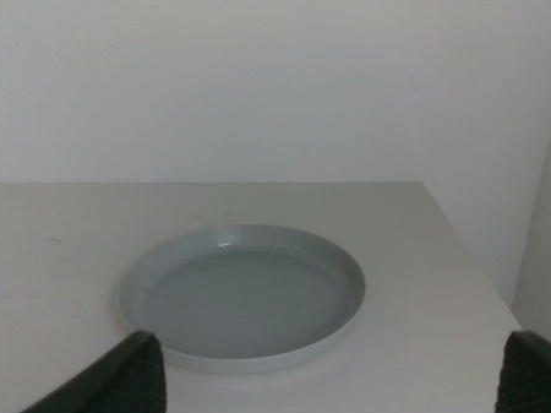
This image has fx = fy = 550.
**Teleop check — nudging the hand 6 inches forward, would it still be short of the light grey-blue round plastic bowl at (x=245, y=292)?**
yes

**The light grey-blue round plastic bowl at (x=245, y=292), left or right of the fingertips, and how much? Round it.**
left 5 centimeters

